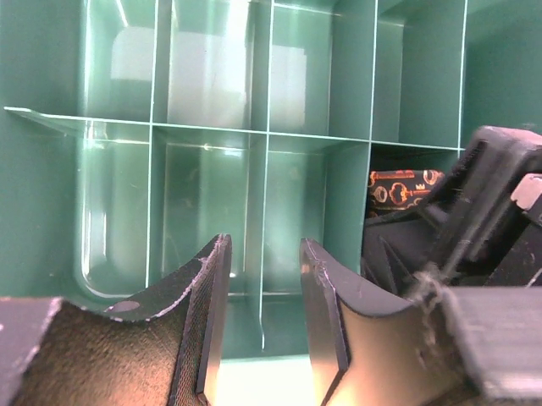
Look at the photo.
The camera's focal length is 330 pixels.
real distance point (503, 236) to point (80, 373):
12 centimetres
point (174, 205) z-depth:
23 centimetres
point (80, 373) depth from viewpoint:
4 centimetres
